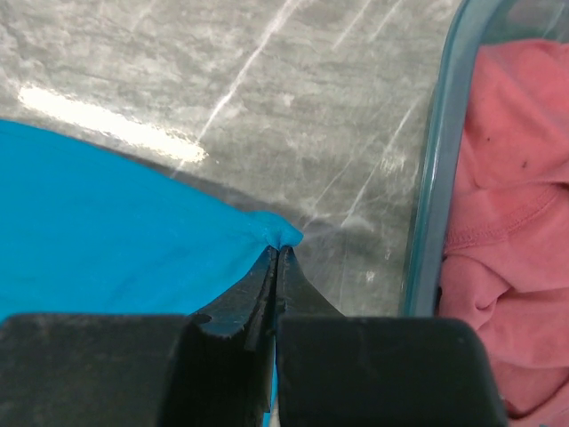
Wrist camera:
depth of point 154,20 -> 23.4 cm.
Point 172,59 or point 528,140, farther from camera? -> Point 172,59.
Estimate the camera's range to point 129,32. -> 23.4 cm.
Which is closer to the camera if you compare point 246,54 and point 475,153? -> Point 475,153.
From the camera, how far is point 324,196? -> 24.9 cm.
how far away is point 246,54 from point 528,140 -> 18.1 cm.
